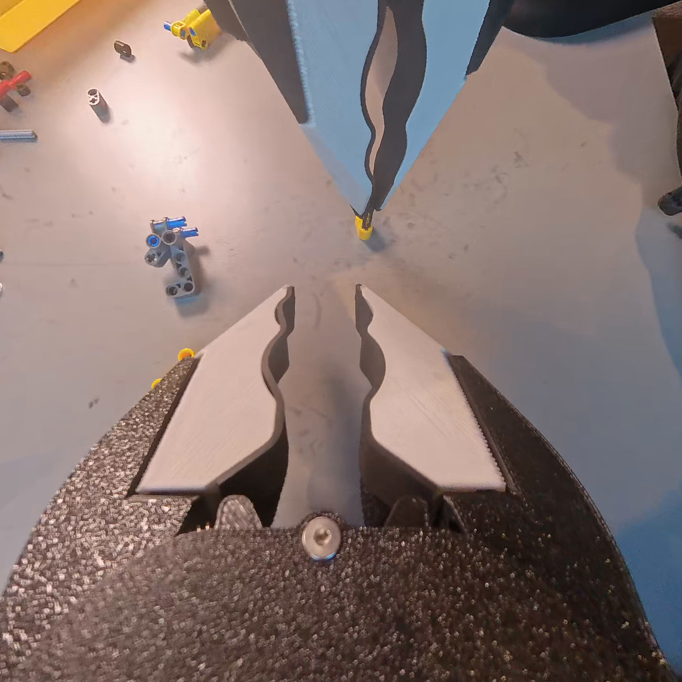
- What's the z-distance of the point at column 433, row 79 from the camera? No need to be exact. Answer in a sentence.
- From the lens, the point at column 433, row 79 is about 11 cm away.
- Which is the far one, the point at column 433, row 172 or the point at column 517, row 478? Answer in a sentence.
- For the point at column 433, row 172 versus the point at column 517, row 478, the deeper object is the point at column 433, row 172.
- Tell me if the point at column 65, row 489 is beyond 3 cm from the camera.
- Yes
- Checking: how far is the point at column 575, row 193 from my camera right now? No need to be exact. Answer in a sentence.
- The point at column 575, row 193 has a depth from the camera of 20 cm.
